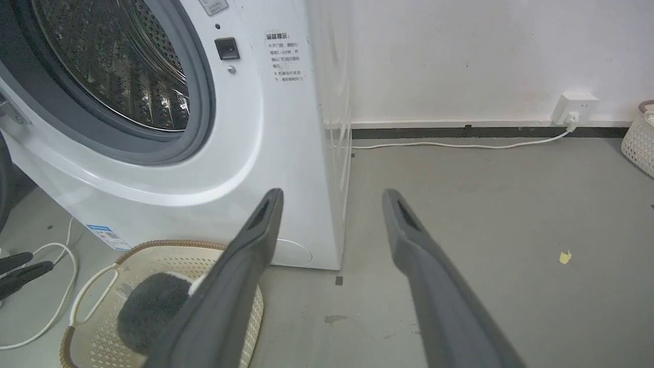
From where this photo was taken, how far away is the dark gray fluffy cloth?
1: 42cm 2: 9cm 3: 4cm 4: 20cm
1
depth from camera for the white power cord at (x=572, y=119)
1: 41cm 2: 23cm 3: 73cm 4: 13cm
3
